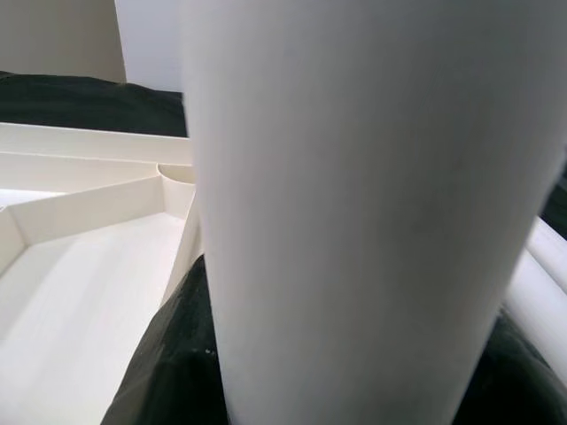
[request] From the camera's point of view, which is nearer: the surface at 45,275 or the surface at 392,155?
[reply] the surface at 392,155
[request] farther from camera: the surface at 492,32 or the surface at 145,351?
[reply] the surface at 145,351
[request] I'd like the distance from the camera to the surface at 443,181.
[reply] 4.4 cm
